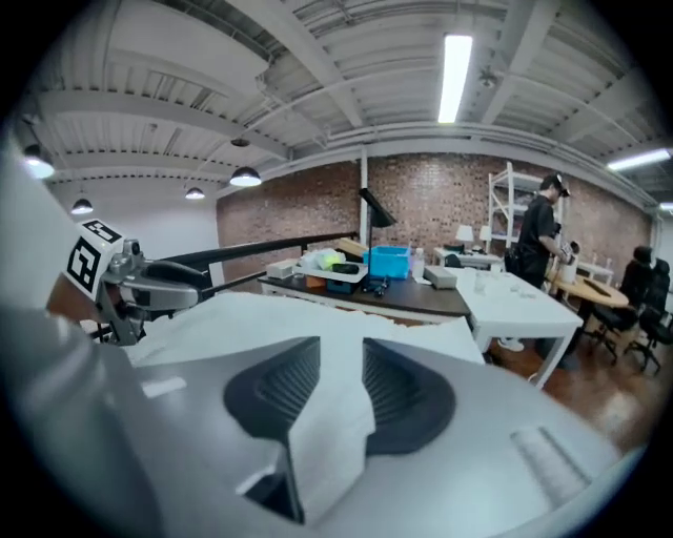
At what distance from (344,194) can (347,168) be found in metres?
0.523

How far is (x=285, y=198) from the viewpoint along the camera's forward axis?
351.9 cm

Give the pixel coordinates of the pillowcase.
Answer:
(330, 420)

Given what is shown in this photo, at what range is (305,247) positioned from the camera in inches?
63.15

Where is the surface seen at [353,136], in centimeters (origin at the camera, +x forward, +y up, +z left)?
(226.5, 212.9, -26.2)

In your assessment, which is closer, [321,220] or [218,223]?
[321,220]

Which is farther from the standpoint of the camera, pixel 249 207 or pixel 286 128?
pixel 249 207

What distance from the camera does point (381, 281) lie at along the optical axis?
0.913 meters

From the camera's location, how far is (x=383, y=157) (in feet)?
8.092

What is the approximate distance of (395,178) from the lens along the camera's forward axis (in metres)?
2.459

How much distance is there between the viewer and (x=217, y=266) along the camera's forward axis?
520.6 cm

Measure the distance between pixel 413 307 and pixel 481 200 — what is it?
8.659 feet

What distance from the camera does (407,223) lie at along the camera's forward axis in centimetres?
252.4

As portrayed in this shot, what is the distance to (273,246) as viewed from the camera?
120.8 centimetres

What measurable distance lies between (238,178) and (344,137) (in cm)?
190.8

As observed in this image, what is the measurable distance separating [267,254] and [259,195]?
1646 millimetres

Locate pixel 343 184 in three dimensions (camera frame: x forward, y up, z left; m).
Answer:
(2.889, 1.497, -0.096)

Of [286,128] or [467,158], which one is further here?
[286,128]
